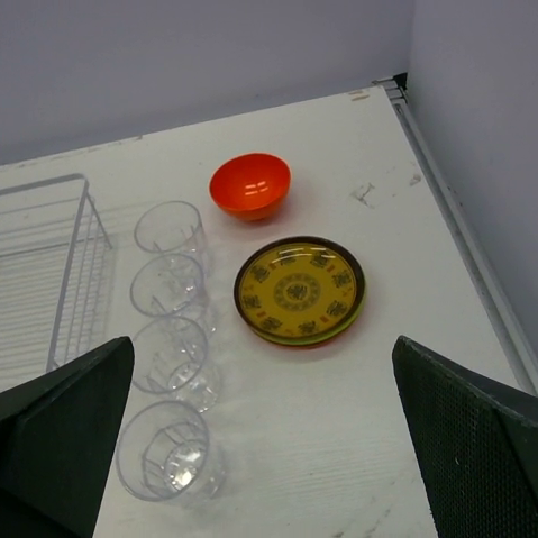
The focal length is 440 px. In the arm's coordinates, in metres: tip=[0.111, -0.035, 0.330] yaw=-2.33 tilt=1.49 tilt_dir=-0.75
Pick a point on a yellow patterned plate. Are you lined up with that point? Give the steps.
Yellow patterned plate: at (300, 289)
Where the gripper would land if lowered vertically: (324, 494)
Gap right in the image ≈ -0.010 m
Gap up in the image ≈ 0.220 m
Image right, in the arm's axes = (cos(yaw), sin(yaw)) = (cos(-2.33), sin(-2.33)) = (-0.688, -0.725)
Image up, in the arm's axes = (-sin(yaw), cos(yaw)) = (0.725, -0.688)
Move = gap right × image right + gap up × image up = -0.010 × (-0.688, -0.725) + 0.220 × (0.725, -0.688) = (0.166, -0.144) m
New position = tip + move = (0.111, -0.035) + (0.166, -0.144) = (0.277, -0.179) m
Length of the move = √(0.166² + (-0.144)²) = 0.220 m
Lined up (within 0.02 m)? 0.220 ≥ 0.02, so no
